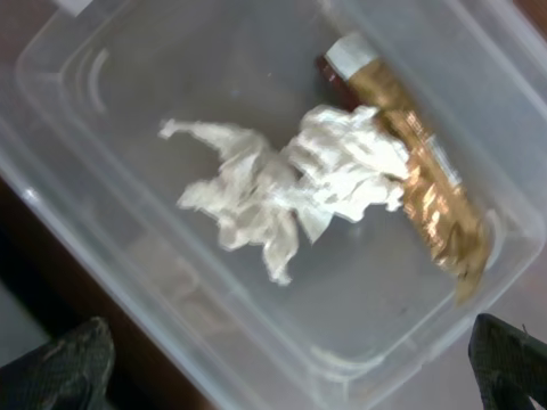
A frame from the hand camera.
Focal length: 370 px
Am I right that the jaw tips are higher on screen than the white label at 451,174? No.
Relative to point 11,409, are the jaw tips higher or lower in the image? Higher.
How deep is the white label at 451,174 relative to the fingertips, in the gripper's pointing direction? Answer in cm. 13.6 centimetres.
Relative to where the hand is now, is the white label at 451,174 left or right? Right.
